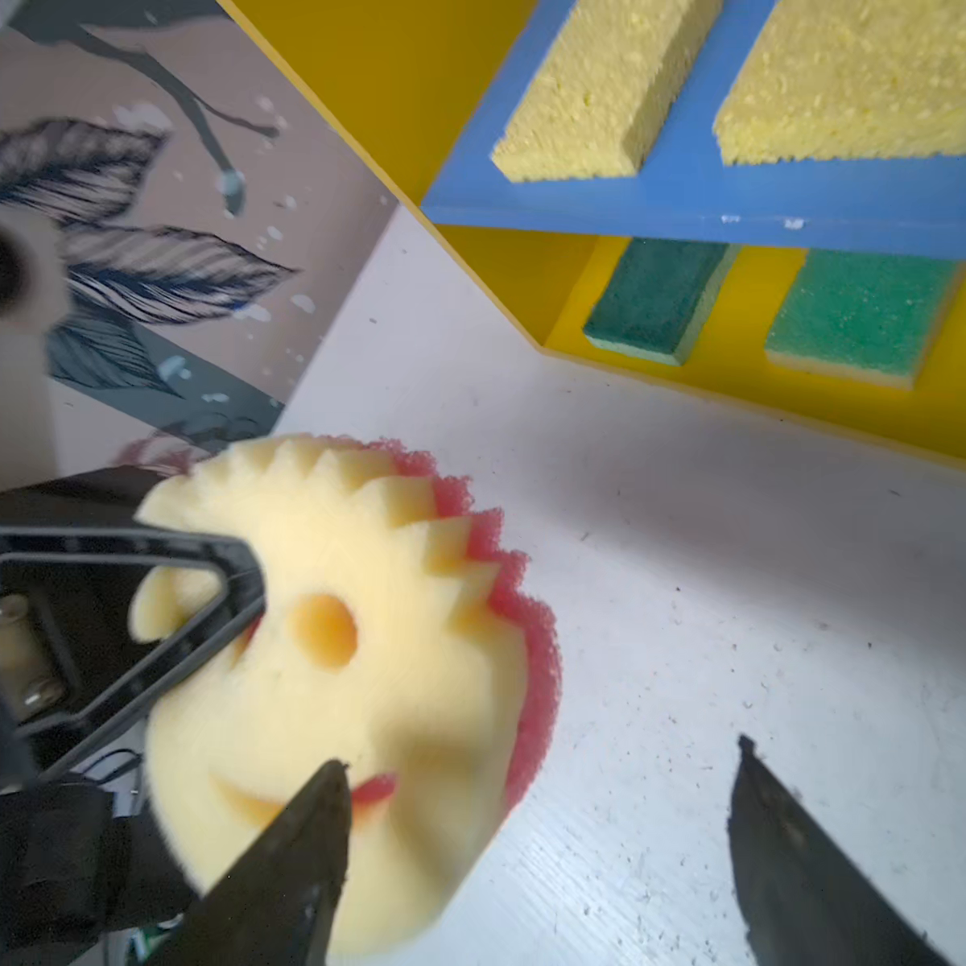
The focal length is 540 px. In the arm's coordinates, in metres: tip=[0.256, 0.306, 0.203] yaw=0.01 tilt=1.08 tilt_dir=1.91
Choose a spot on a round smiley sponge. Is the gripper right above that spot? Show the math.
Round smiley sponge: at (395, 662)
Where the gripper would land: (767, 804)
Gap right in the image ≈ -0.021 m
Gap up in the image ≈ 0.019 m
Image right, in the arm's axes = (cos(yaw), sin(yaw)) = (cos(0.01), sin(0.01)) = (1.000, 0.010)
Image up, in the arm's axes = (-sin(yaw), cos(yaw)) = (-0.010, 1.000)
Move = gap right × image right + gap up × image up = -0.021 × (1.000, 0.010) + 0.019 × (-0.010, 1.000) = (-0.021, 0.019) m
Goal = tip + move = (0.256, 0.306) + (-0.021, 0.019) = (0.235, 0.325) m
Distance to move = √((-0.021)² + 0.019²) = 0.028 m
Lined up (within 0.02 m)? 0.028 ≥ 0.02, so no
